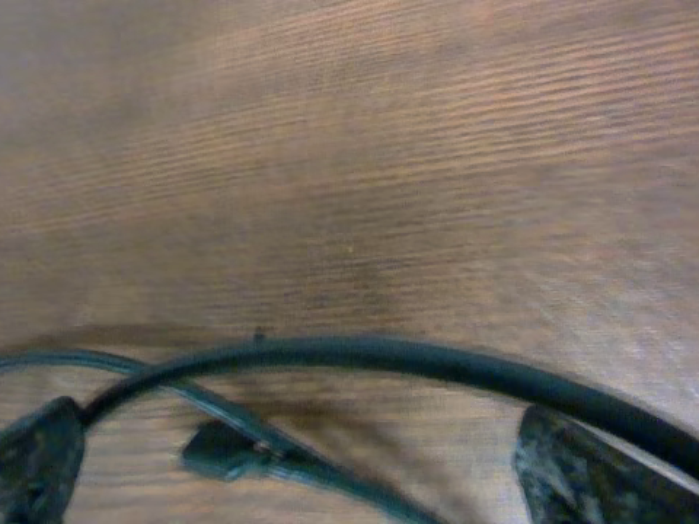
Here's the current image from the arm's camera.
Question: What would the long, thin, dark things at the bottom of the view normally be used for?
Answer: They look like cables, which are normally used to carry power or signals between devices.

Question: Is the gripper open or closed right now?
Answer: The gripper is open, with its two fingers held well apart.

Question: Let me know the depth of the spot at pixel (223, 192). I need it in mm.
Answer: 157 mm

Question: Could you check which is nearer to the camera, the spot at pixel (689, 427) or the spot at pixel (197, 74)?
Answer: The spot at pixel (689, 427)

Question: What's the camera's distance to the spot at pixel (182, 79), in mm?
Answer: 162 mm

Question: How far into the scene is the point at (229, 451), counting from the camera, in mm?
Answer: 146 mm

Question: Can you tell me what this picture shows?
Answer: It shows dark cables lying across a brown wood-grain surface, with a small dark piece near them and two dark gripper fingers at the bottom corners.

